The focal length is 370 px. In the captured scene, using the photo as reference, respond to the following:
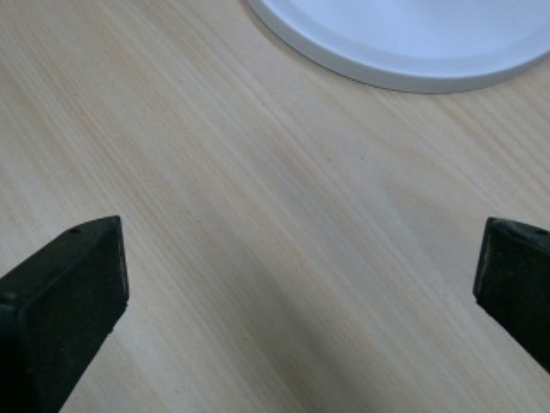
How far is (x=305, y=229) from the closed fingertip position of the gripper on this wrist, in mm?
56

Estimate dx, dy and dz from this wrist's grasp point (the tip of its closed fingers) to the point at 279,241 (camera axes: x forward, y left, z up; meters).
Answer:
(0.054, 0.005, -0.009)

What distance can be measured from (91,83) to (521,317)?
0.196 m

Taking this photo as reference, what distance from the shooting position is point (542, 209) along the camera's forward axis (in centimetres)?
17.5

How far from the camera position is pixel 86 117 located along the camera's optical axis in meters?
0.178

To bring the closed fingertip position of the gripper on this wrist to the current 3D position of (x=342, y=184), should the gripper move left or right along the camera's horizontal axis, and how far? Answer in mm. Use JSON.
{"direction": "right", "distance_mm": 25}

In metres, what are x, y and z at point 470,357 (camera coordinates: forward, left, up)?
(0.157, -0.082, -0.063)

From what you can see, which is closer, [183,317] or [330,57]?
[183,317]

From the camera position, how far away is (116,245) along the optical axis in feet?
0.273

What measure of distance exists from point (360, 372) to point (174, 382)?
76mm

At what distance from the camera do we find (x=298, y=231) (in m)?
0.168

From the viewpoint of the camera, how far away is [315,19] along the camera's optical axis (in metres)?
0.185

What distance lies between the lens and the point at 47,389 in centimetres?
6.2

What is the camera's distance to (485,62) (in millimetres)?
182

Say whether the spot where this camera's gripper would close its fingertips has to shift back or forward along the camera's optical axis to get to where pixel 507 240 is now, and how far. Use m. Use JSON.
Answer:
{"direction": "back", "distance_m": 0.028}

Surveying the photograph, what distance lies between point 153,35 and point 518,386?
233mm

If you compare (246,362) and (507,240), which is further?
(246,362)

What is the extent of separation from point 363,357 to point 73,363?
4.67 inches

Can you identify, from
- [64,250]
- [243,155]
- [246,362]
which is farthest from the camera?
[243,155]

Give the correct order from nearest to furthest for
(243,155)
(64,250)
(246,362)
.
1. (64,250)
2. (246,362)
3. (243,155)

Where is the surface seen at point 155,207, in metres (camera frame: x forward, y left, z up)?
(0.168, 0.054, 0.000)

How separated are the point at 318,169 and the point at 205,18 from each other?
10.2cm

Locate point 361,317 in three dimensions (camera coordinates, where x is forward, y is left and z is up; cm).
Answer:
(15.9, -3.7, -4.7)

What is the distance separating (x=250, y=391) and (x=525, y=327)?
0.105 metres

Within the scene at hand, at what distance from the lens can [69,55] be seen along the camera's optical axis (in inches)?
7.34

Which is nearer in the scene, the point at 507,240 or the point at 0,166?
the point at 507,240

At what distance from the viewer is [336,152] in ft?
0.586
